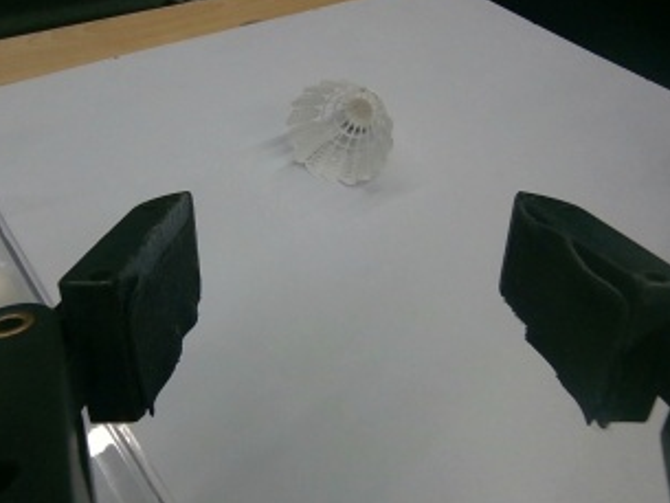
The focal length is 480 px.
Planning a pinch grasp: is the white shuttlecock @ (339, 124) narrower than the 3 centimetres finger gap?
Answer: No
